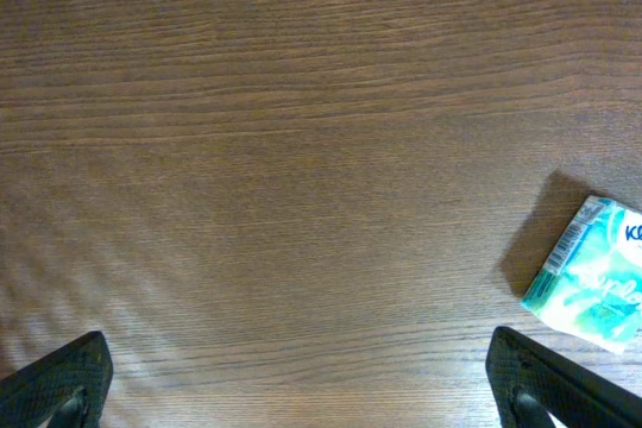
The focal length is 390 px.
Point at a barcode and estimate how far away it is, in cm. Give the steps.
Pixel: (574, 232)
Edges: (550, 269), (579, 224)
Span in the image = sqrt((579 - 550)^2 + (269 - 224)^2) = 54 px
Real span ≈ 2.9 cm
Distance from the camera = focal length * real span / span in the image = 390 * 2.9 / 54 = 20.9 cm
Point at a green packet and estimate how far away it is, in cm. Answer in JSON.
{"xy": [603, 279], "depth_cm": 20.6}
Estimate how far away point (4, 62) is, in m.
0.220
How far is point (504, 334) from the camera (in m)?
0.089
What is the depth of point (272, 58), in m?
0.212
